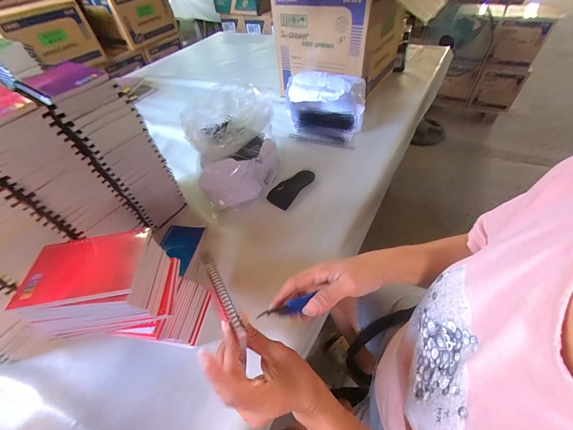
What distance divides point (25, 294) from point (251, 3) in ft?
6.442

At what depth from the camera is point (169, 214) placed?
1.705 feet

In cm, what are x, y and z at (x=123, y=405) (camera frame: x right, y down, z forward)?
(-21.7, 25.5, 33.1)

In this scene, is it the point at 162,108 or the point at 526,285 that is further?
the point at 162,108

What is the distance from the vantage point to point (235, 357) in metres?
0.227

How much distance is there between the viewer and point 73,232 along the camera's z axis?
0.386m

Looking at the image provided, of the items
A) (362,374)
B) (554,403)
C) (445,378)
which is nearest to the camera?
(554,403)

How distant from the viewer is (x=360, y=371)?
794mm

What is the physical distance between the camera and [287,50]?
0.694 m

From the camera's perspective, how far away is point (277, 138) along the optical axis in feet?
2.229

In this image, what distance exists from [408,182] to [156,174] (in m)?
1.503

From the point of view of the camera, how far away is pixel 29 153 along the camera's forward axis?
0.309m

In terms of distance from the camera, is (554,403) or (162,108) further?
(162,108)

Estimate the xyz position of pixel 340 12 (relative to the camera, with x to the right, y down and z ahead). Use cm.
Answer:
(12.5, -46.5, 56.9)

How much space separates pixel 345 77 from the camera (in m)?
0.621

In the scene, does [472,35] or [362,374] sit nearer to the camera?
[362,374]

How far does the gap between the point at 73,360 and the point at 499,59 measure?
2.399 meters

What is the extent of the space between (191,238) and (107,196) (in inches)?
6.05

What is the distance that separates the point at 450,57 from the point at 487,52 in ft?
3.146

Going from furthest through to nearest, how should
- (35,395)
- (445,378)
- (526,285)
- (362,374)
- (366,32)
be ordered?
1. (362,374)
2. (366,32)
3. (35,395)
4. (445,378)
5. (526,285)

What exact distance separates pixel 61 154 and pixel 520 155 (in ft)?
7.516

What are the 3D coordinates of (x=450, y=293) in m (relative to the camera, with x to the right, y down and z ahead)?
(0.167, 0.080, 0.251)

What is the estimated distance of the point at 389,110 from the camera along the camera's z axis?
2.690 ft
